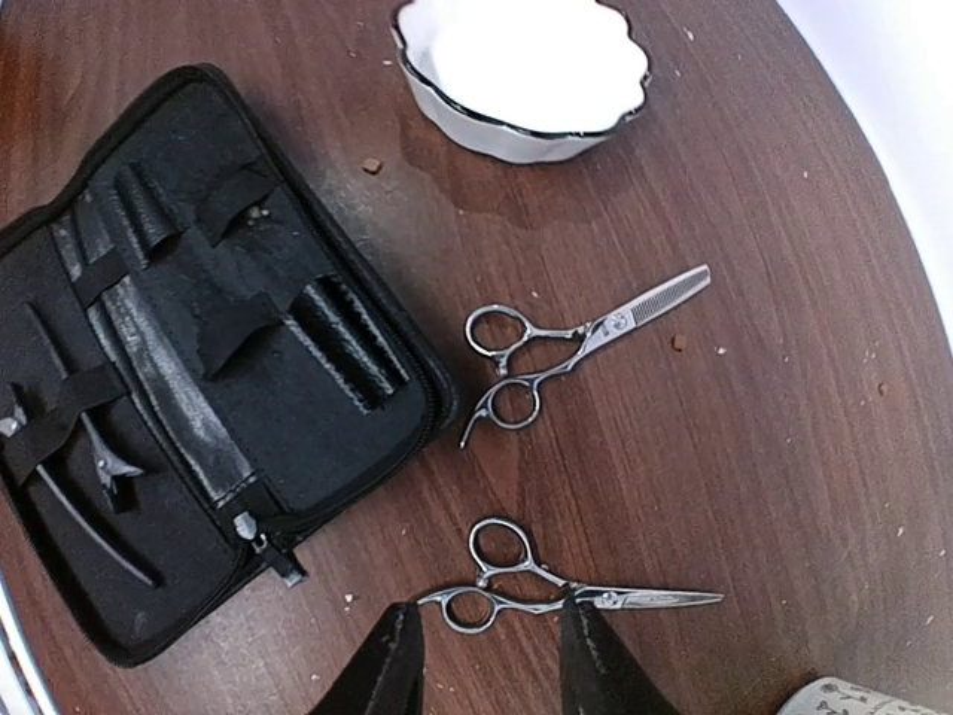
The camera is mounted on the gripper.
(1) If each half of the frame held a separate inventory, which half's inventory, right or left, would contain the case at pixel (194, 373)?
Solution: Left.
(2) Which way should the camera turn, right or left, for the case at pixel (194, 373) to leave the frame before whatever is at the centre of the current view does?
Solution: Right.
